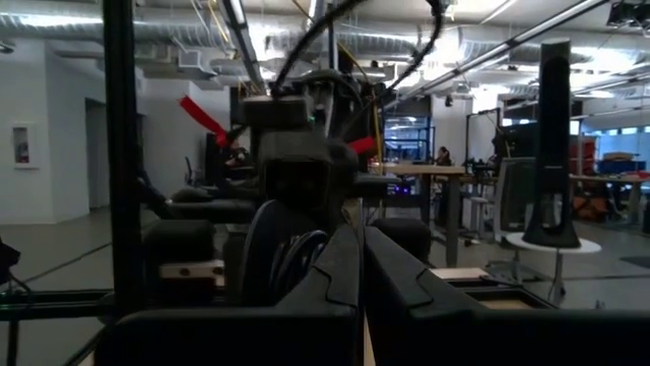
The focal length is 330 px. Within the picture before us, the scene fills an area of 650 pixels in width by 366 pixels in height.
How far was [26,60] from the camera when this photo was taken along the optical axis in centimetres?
419.1

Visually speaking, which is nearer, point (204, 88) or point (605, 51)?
point (605, 51)

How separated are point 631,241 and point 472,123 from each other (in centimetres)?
245.8

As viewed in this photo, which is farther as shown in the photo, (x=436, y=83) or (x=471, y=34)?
(x=436, y=83)

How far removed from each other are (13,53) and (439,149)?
232.38 inches

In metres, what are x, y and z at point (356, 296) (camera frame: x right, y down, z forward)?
(0.006, 0.022, 0.063)

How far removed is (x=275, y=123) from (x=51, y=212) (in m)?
5.484

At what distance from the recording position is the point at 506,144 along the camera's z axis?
3.557 metres

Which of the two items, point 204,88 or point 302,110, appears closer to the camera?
point 302,110

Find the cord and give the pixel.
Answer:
(297,260)

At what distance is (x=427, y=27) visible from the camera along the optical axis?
4.076m

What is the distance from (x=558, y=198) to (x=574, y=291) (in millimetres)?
1506

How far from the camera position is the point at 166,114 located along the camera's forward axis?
5112 mm

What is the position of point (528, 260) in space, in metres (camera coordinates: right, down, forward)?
(1.737, 0.659, 2.834)

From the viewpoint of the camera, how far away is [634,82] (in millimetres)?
4746

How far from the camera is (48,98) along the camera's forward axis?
4300 millimetres

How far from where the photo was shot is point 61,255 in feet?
10.585

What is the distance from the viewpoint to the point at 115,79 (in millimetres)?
519
